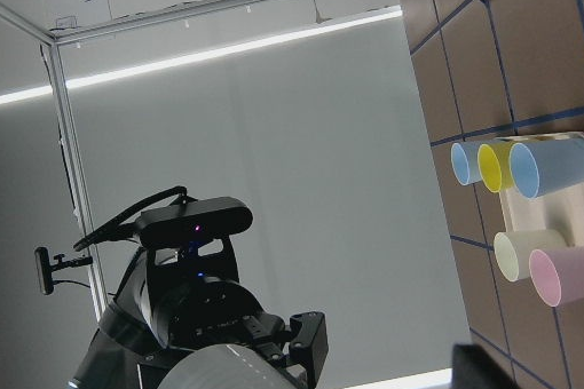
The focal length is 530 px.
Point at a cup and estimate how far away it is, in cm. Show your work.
Location: (568, 276)
Edges: (569, 247), (572, 300)
Apparent size = sqrt((572 - 569)^2 + (300 - 247)^2) = 53 px
True size ≈ 6.7 cm
Depth = focal length * true size / apparent size = 530 * 6.7 / 53 = 67.0 cm
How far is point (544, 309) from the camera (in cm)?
90.9
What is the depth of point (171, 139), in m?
2.651
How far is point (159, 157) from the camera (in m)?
2.653
